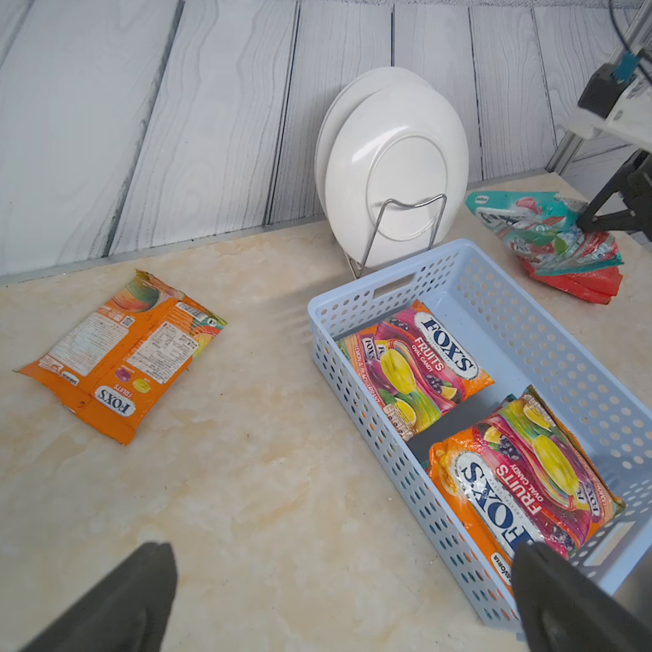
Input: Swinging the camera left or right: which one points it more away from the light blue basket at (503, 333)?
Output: Left.
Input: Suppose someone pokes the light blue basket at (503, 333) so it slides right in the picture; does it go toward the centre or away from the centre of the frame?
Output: Away from the centre.
